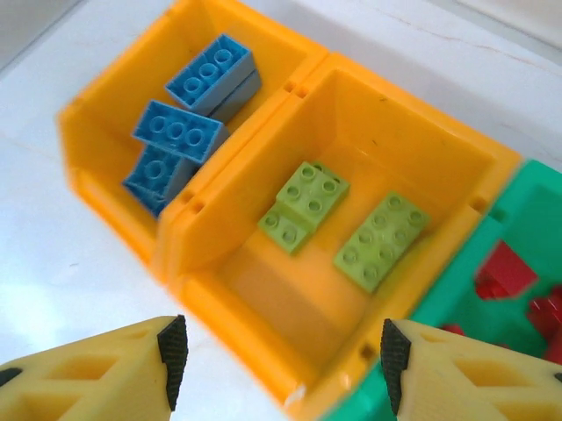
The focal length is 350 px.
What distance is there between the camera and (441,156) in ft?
0.640

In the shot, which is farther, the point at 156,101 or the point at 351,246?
the point at 156,101

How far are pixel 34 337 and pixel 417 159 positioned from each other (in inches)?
12.19

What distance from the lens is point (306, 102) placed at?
199 millimetres

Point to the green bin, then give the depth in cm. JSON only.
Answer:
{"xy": [492, 237], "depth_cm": 15.9}

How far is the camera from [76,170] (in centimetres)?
25.0

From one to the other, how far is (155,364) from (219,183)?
0.125 meters

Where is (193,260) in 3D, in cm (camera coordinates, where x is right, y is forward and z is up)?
(-5.2, 21.1, -3.1)

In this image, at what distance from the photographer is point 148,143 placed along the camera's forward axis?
0.241 m

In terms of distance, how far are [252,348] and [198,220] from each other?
0.079 metres

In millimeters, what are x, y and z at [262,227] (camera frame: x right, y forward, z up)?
(-11, 238, -12)

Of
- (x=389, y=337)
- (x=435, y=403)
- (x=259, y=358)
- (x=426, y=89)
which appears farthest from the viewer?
(x=426, y=89)

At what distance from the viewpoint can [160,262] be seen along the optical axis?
0.214 m

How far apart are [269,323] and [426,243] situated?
11.6cm

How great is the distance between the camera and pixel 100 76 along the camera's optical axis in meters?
0.231

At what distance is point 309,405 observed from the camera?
17.3 cm

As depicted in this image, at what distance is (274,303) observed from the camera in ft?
0.787

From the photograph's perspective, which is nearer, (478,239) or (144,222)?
(478,239)
